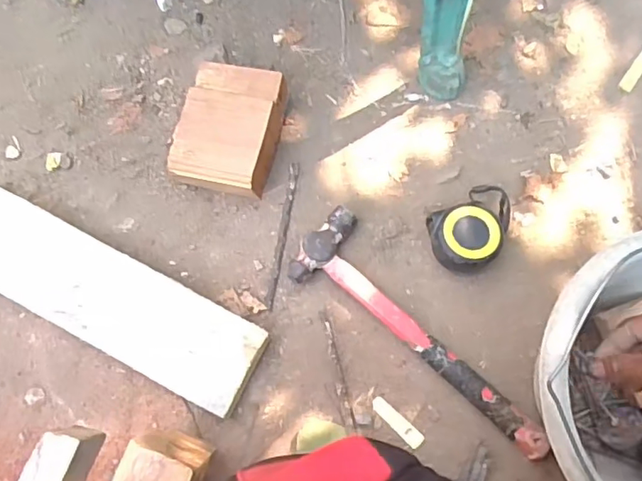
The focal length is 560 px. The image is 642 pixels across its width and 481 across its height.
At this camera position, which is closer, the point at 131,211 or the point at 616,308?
the point at 616,308

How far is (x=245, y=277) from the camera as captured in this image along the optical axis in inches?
23.79

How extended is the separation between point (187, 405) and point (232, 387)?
58 millimetres

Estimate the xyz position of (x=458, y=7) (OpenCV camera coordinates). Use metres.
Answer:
(0.133, -0.225, 0.543)

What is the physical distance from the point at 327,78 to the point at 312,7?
9.4cm

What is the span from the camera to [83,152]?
63.1 cm

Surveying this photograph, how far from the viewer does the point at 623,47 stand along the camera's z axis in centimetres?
66.8

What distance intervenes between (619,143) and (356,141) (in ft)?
0.984

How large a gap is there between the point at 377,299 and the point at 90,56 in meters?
0.440

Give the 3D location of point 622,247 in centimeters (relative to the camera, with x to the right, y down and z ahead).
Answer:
(24.2, 0.5, 45.4)

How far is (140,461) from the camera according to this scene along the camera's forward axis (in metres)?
0.415

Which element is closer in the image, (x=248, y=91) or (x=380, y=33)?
(x=248, y=91)

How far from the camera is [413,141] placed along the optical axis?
2.102ft

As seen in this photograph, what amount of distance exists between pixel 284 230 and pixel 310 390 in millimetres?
172

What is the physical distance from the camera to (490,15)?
678mm

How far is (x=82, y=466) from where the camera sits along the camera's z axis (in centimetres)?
29.0

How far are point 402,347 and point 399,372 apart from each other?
0.086 feet

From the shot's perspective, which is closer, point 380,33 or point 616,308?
point 616,308

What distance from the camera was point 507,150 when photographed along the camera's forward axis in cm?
63.9

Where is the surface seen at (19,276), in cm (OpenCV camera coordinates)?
(-30.9, 3.7, 56.8)

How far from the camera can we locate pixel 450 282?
60.4 centimetres
